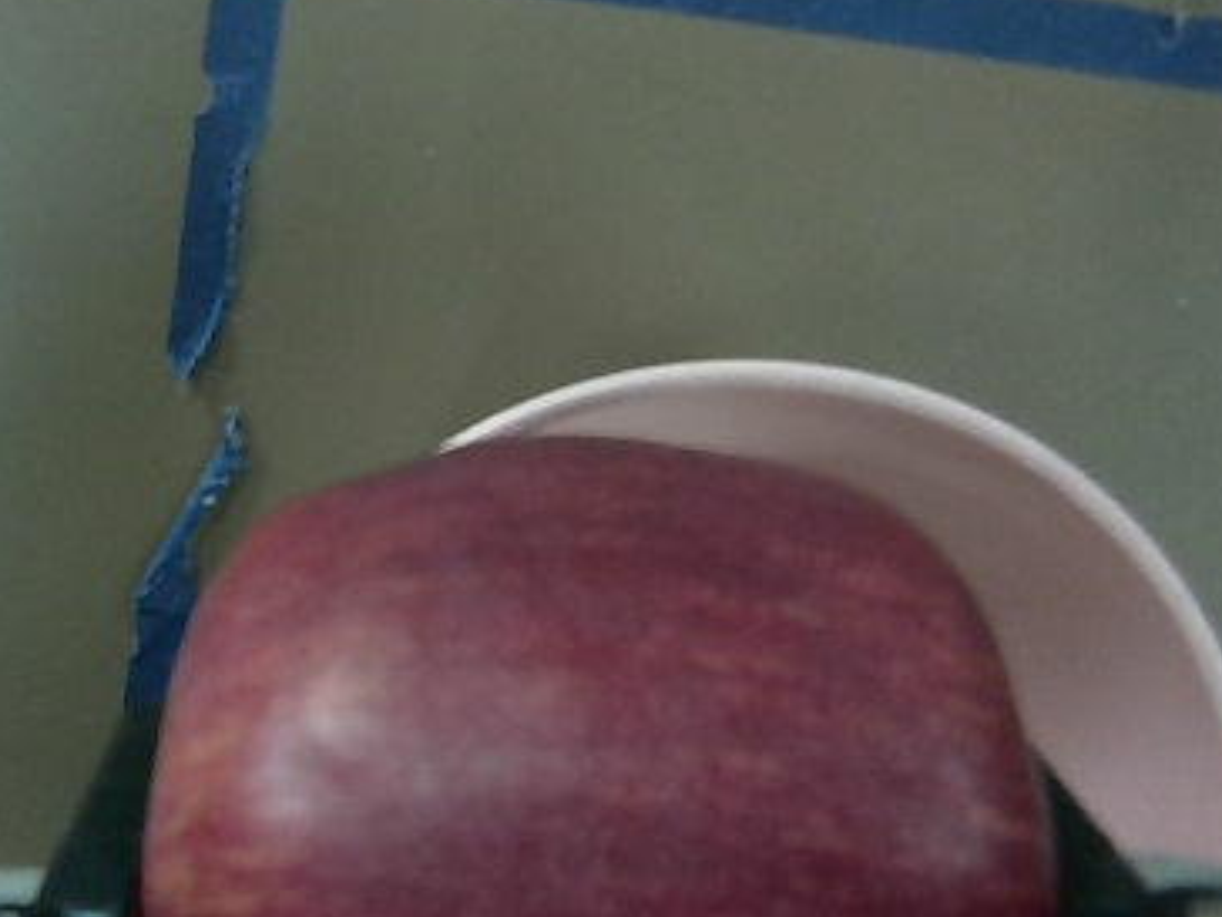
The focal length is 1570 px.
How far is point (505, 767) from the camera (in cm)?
11.3
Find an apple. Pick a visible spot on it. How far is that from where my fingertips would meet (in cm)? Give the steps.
Where the fingertips would meet: pixel (553, 781), depth: about 15.9 cm
Apple: pixel (595, 827), depth: about 11.1 cm
Forward = object depth - fingertip depth = 11.1 - 15.9 = -4.8 cm
Right of the fingertips: about 0.0 cm
Down from the fingertips: about -0.8 cm
Total distance = sqrt(forward^2 + right^2 + down^2) = sqrt((-4.8)^2 + 0.0^2 + (-0.8)^2) = 4.9 cm
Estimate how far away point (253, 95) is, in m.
0.214
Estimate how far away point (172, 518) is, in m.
0.223
